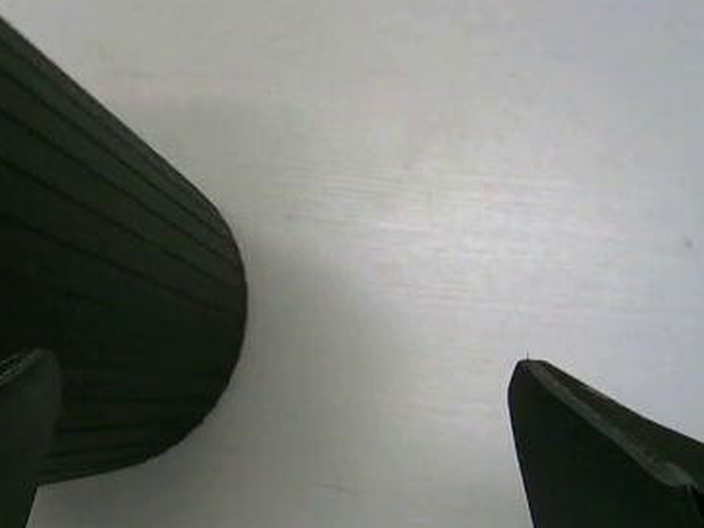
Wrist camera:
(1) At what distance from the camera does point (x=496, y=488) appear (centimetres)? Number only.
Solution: 37
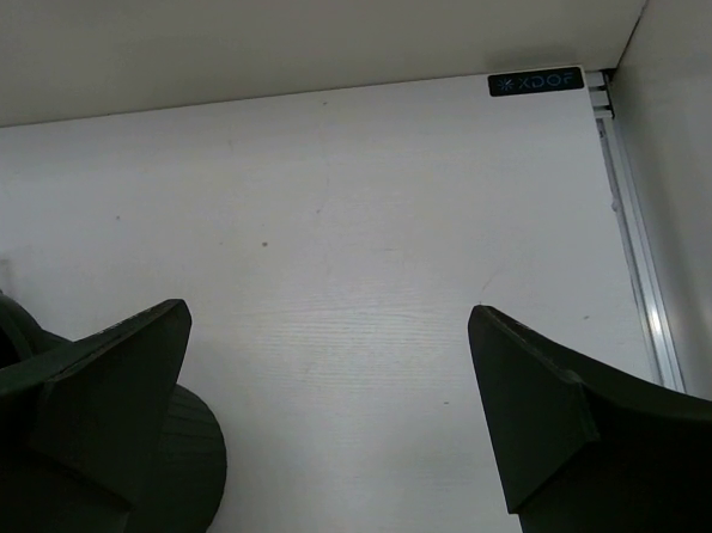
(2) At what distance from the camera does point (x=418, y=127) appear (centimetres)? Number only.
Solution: 58
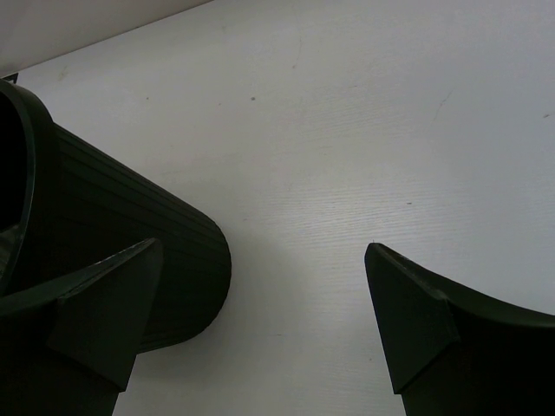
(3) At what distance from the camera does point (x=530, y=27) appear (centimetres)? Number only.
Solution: 38
